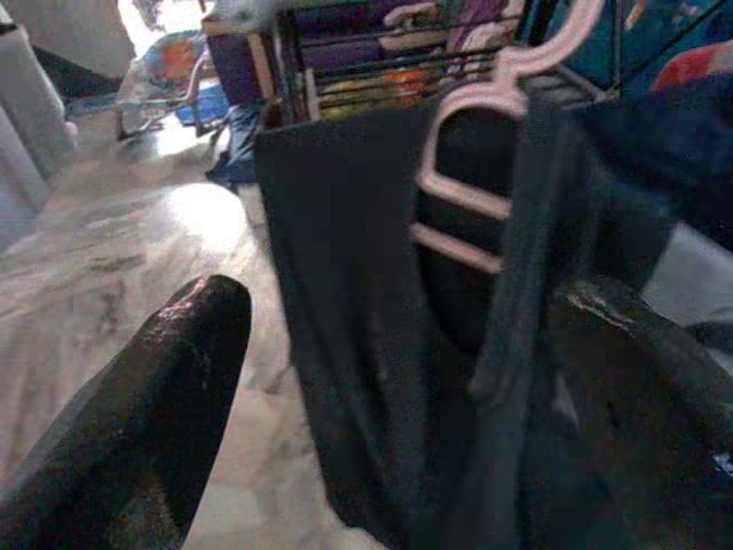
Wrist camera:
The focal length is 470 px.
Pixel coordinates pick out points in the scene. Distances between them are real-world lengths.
Distance (pixel (151, 439), pixel (677, 482))	0.073 m
lens-to-pixel (431, 229) distance	0.247 m
deeper object, pixel (365, 336) vs pixel (294, 452)	Pixel (294, 452)
pixel (151, 439) camera depth	0.061 m
